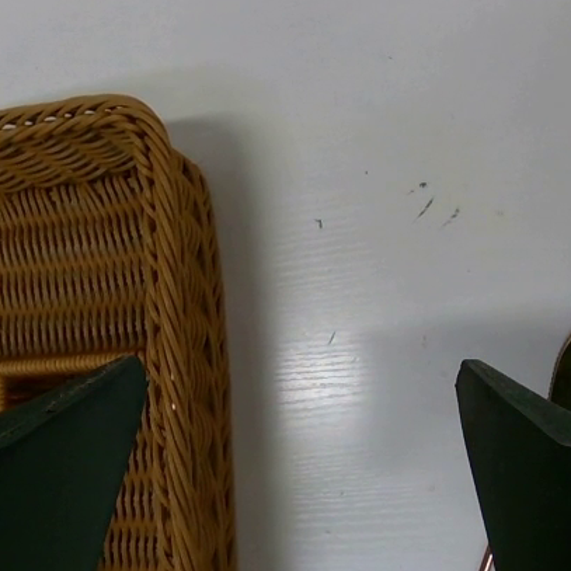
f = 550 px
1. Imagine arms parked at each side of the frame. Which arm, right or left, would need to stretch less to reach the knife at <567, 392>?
right
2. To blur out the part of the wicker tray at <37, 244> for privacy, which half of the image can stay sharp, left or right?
right
